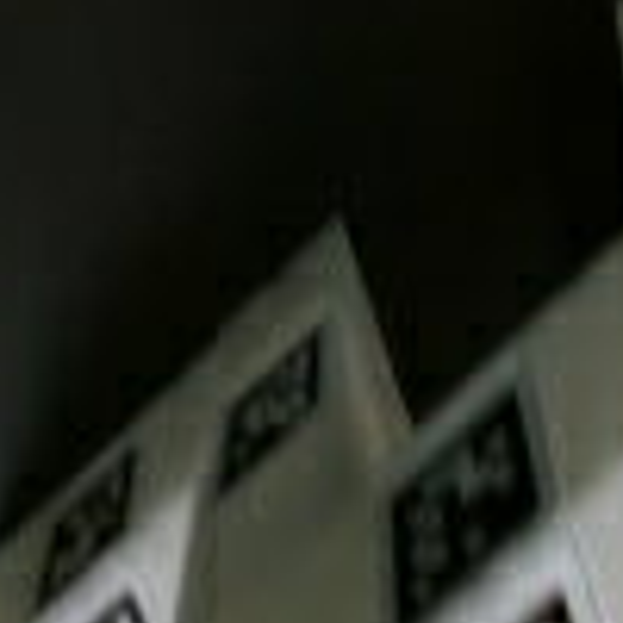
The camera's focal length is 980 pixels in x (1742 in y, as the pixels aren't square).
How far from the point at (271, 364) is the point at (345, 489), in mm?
43 millimeters
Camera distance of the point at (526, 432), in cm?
12.4 centimeters
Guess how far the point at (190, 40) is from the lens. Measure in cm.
20.3 centimeters
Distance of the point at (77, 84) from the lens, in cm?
20.6 centimeters
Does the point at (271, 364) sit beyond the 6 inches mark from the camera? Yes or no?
Yes
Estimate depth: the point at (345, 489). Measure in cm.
15.2 centimeters
